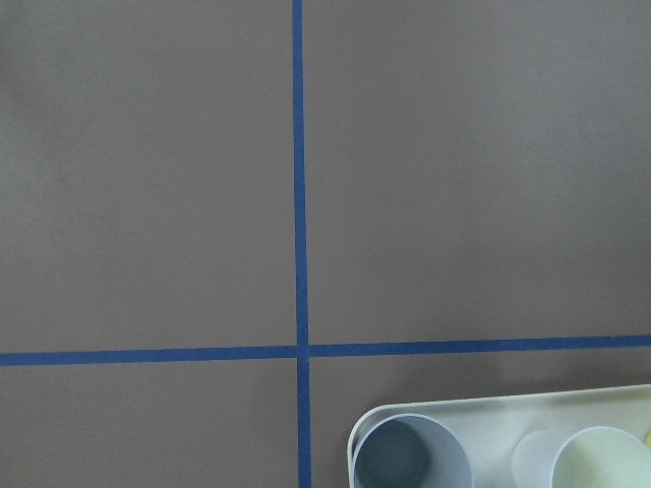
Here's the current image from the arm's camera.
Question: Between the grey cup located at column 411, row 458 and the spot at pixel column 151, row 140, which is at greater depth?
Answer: The spot at pixel column 151, row 140.

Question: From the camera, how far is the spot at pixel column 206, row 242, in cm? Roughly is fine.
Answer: About 41 centimetres from the camera.

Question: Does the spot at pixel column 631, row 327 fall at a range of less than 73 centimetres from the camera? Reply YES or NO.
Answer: YES

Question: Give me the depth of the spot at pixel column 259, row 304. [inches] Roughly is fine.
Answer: About 16 inches.

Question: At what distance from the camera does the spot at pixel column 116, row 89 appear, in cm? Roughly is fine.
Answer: Around 45 centimetres.

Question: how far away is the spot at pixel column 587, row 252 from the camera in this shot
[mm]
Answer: Around 428 millimetres.

